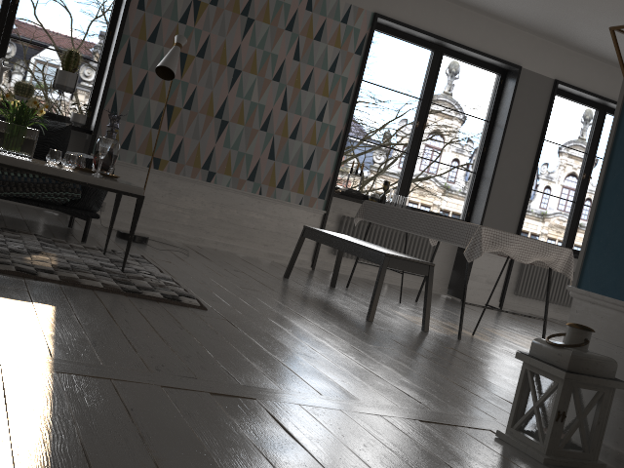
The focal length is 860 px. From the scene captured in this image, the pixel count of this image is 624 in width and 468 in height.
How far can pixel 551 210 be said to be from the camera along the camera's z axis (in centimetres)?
4699

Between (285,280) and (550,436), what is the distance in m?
4.14

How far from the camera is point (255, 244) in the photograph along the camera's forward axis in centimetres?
835

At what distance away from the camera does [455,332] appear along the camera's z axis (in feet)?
20.2

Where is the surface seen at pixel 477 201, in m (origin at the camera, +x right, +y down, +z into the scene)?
(1.81, -0.36, 9.35)

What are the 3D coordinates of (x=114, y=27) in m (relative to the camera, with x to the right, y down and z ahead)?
(-1.76, -1.85, 7.83)

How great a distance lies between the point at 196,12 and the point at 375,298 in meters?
3.62

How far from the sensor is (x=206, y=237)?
8168 millimetres

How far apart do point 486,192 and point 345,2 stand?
254cm

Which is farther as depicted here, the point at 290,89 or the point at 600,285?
the point at 290,89

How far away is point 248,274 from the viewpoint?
6663 millimetres

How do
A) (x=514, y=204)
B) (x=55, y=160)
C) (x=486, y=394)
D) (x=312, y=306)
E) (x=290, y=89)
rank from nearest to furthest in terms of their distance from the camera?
(x=486, y=394), (x=55, y=160), (x=312, y=306), (x=290, y=89), (x=514, y=204)

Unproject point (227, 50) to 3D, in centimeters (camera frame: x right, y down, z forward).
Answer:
(-77, -170, 801)

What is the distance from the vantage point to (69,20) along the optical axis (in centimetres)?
3685

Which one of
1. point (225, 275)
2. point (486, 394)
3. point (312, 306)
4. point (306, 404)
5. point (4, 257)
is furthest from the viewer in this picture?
point (225, 275)

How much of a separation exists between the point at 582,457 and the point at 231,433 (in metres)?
1.32

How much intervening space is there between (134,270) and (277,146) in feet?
11.3

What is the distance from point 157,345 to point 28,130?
7.05 feet

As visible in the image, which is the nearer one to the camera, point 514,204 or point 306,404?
point 306,404

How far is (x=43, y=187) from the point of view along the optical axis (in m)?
5.92

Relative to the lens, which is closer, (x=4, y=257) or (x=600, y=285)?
(x=600, y=285)

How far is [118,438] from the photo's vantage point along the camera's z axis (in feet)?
7.12

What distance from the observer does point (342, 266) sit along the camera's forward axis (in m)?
9.02
